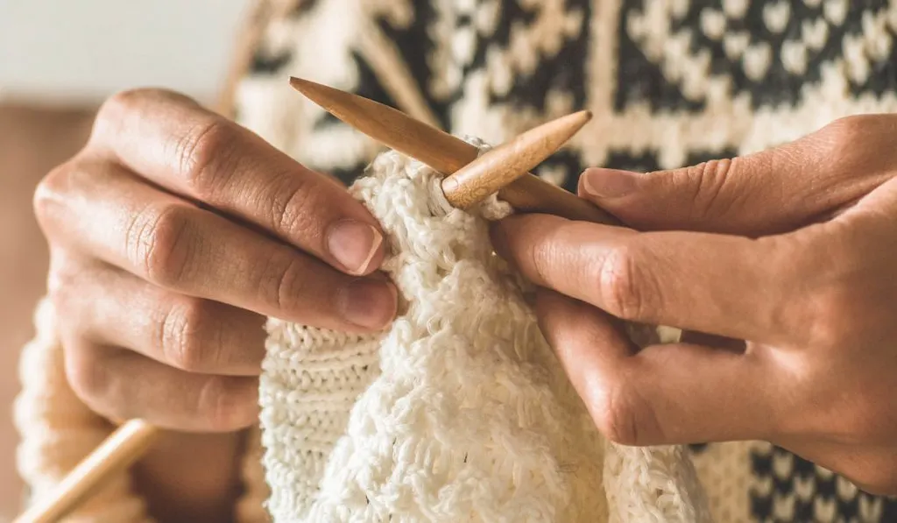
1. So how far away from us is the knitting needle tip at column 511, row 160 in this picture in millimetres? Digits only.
246
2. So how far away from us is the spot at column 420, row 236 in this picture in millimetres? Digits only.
274
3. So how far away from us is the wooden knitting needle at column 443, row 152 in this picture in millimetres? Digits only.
261
